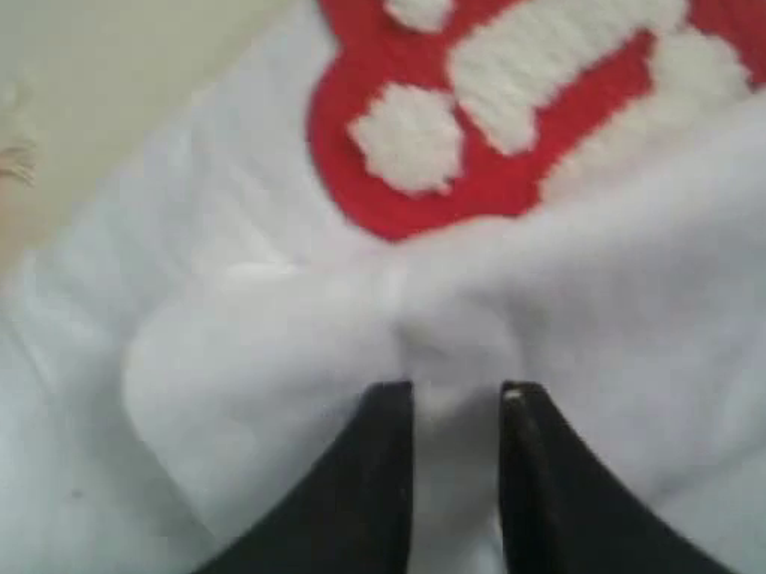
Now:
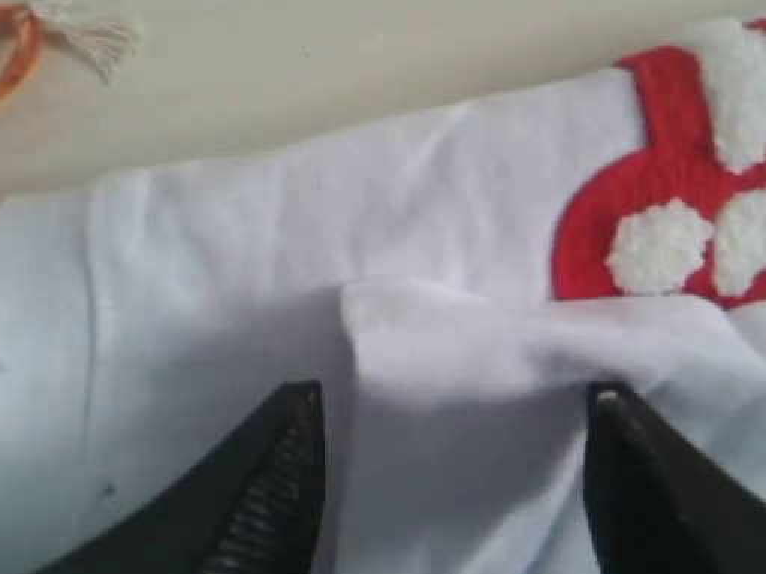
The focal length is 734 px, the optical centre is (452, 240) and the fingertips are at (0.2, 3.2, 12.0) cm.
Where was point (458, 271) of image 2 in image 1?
[256, 236]
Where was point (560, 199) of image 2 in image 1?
[296, 136]
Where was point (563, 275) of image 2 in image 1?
[338, 202]
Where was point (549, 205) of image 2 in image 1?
[291, 145]
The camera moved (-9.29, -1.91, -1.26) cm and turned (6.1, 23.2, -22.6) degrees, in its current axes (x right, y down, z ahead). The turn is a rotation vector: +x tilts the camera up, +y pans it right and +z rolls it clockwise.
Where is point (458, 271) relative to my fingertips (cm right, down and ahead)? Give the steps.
Same point in image 1: (256, 236)
Lens distortion: small
Corrected for the turn = (256, 236) rotated by (-6.1, -23.2, 22.6) degrees = (-110, 162)
Disparity in x = -110 − 458 = -568 px
Pixels from centre = -110 − 452 = -562 px
Depth = (focal length × move right − pixels from centre × move ahead) ÷ disparity = (734 × (-9.29) − (-562) × (-1.26)) ÷ (-568) = (-6818.86 − 708.12) ÷ (-568) = -7526.98 ÷ (-568) = 13.3 cm
Right of the camera = (x − centre x) × depth ÷ focal length = (458 − 452) × 13.3 ÷ 734 = 0.1 cm
Down from the camera = (y − centre y) × depth ÷ focal length = (271 − 240) × 13.3 ÷ 734 = 0.6 cm
From the fingertips = (right, down, depth) − fingertips = (0.1, 0.6, 13.3) − (0.2, 3.2, 12.0) = (-0.1, -2.6, 1.3) cm
Is that point where the fingertips would close? no
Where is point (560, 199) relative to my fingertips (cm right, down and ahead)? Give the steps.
Same point in image 1: (296, 136)
Lens distortion: small
Corrected for the turn = (296, 136) rotated by (-6.1, -23.2, 22.6) degrees = (-1, 78)
Disparity in x = -1 − 560 = -561 px
Pixels from centre = -1 − 452 = -453 px
Depth = (focal length × move right − pixels from centre × move ahead) ÷ disparity = (734 × (-9.29) − (-453) × (-1.26)) ÷ (-561) = (-6818.86 − 570.78) ÷ (-561) = -7389.64 ÷ (-561) = 13.2 cm
Right of the camera = (x − centre x) × depth ÷ focal length = (560 − 452) × 13.2 ÷ 734 = 1.9 cm
Down from the camera = (y − centre y) × depth ÷ focal length = (199 − 240) × 13.2 ÷ 734 = -0.7 cm
From the fingertips = (right, down, depth) − fingertips = (1.9, -0.7, 13.2) − (0.2, 3.2, 12.0) = (1.7, -3.9, 1.2) cm
Is that point where the fingertips would close? no
